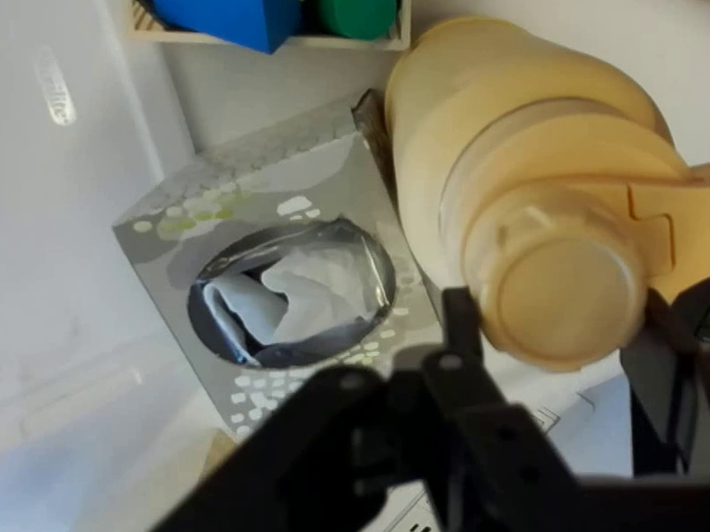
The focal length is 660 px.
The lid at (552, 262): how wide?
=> approx. 3.7 cm
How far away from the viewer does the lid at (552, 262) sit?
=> approx. 14.5 cm
